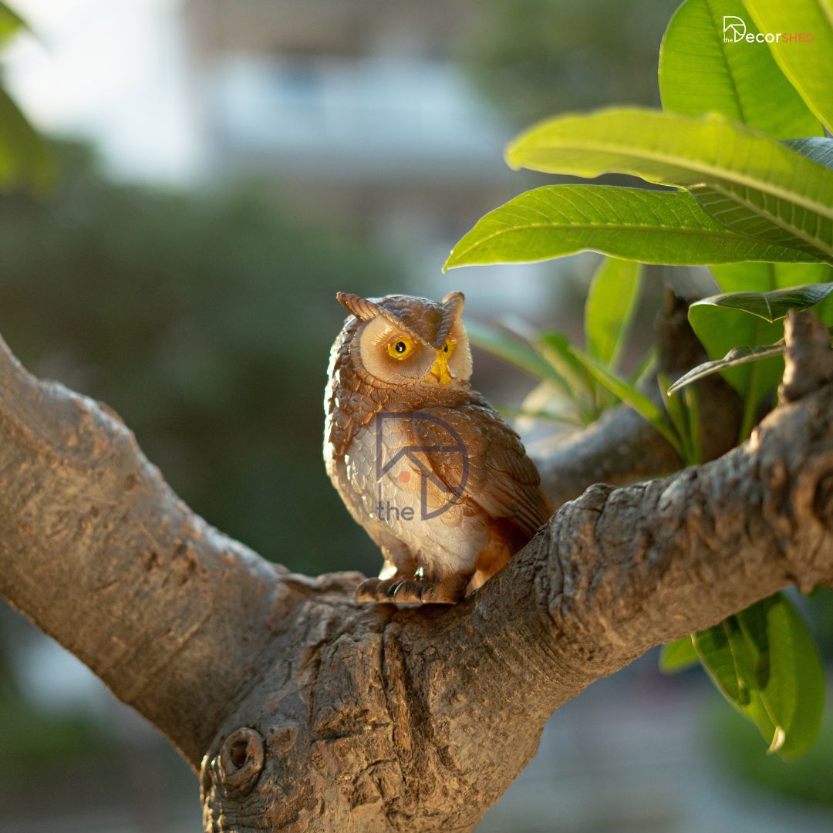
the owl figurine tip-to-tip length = 0.150 meters
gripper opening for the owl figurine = 0.090 meters
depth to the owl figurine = 0.606 meters
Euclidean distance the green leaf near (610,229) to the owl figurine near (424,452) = 0.135 meters
